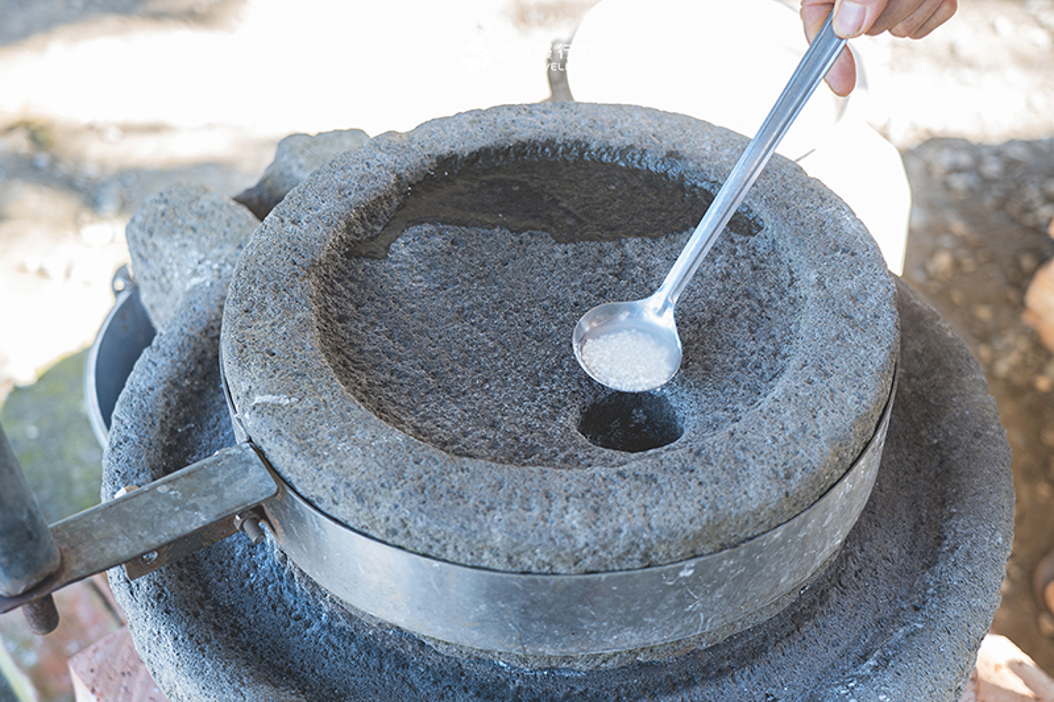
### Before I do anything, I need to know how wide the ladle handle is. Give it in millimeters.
13 mm

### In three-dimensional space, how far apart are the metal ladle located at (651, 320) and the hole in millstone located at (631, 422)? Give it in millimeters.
55 mm

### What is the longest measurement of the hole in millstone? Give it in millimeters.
53 mm

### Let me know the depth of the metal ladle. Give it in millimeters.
699 mm

